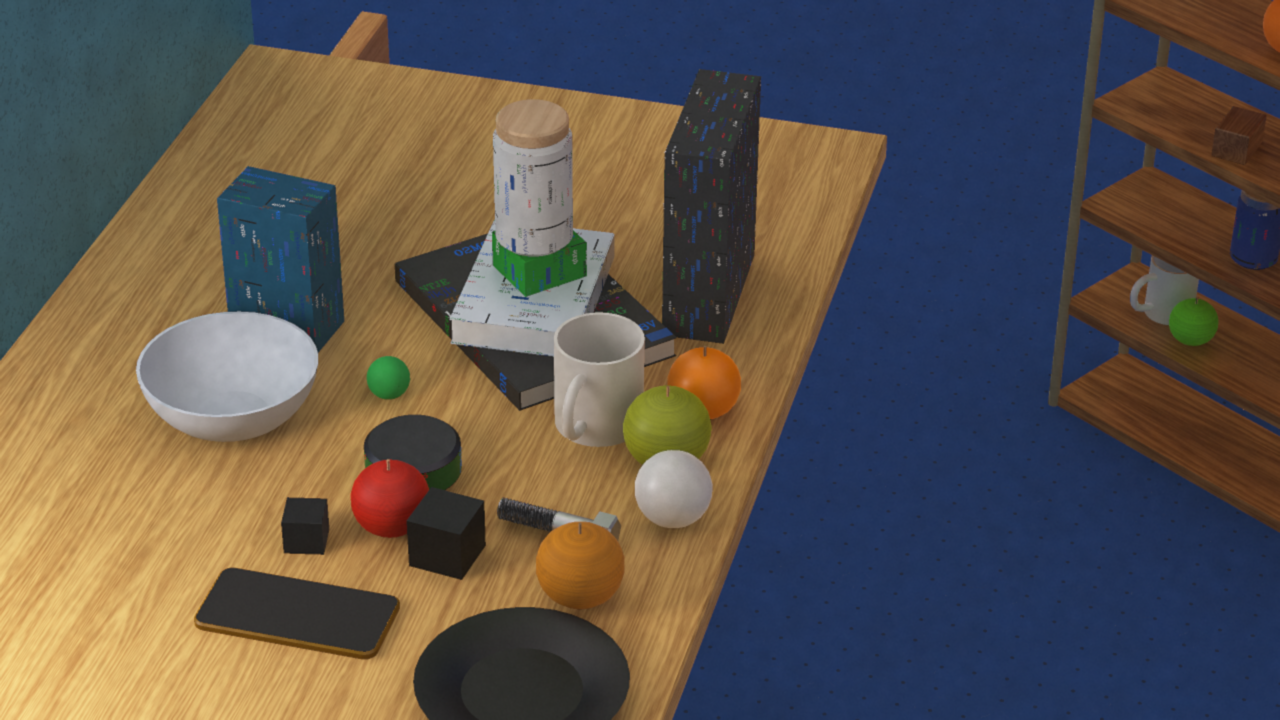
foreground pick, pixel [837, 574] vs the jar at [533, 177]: The jar at [533, 177].
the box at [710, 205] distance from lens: 8.3 ft.
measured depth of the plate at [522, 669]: 7.3 ft.
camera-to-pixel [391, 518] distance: 7.7 ft.
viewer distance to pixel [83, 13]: 8.7 ft.
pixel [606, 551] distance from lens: 7.4 ft.
